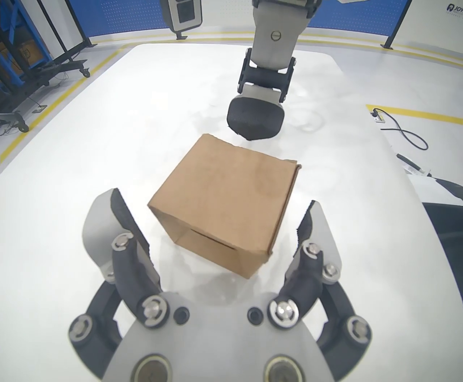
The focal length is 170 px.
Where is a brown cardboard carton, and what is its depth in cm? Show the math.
Location: (221, 204)
Edge pixels: (163, 184), (280, 223)
Span in the image = √((280 - 163)² + (223 - 184)²) = 123 px
Real span ≈ 7.9 cm
Distance from the camera = focal length × real span / span in the image = 170 × 7.9 / 123 = 10.9 cm
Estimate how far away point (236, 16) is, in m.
2.151
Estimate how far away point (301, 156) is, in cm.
24.7
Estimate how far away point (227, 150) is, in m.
0.135
